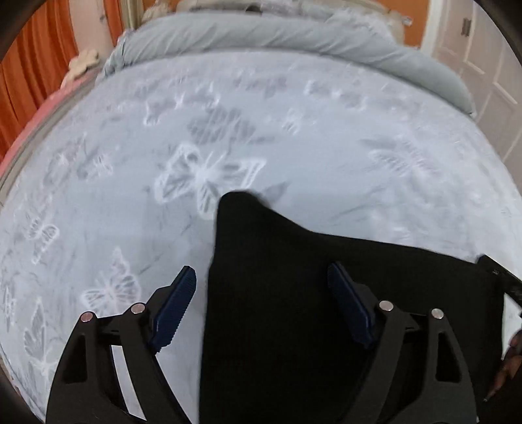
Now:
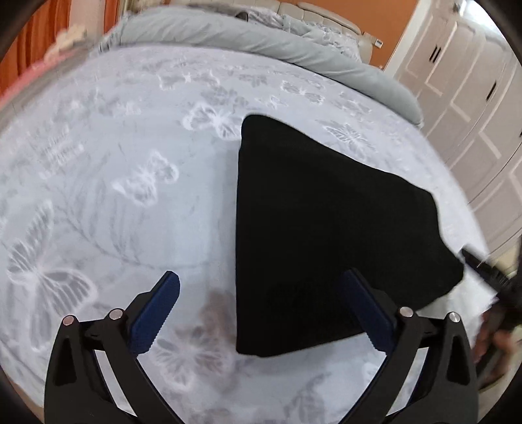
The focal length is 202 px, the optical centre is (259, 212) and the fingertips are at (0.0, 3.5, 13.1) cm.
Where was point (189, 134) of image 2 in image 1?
[157, 212]
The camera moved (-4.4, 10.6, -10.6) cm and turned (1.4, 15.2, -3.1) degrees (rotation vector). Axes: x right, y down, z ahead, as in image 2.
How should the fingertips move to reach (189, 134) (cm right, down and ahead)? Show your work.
In image 1: (157, 212)
Lens distortion: large, but it mostly cancels out here
Without the rotation = (157, 212) rotated by (-1.4, -15.2, 3.1) degrees = (77, 209)
Parallax in x = 77 - 189 = -112 px
Pixels from centre = 77 - 259 = -182 px
Depth = (focal length * move right - pixels from centre * move ahead) / parallax = (202 * (-4.4) - (-182) * (-10.6)) / (-112) = (-888.8 - 1929.2) / (-112) = -2818 / (-112) = 25.2 cm
Right of the camera: about -9.8 cm
Down from the camera: about -10.8 cm
From the fingertips = (right, down, depth) - fingertips = (-9.8, -10.8, 25.2) - (0.0, 3.5, 13.1) = (-9.8, -14.3, 12.1) cm
Between the fingers? no
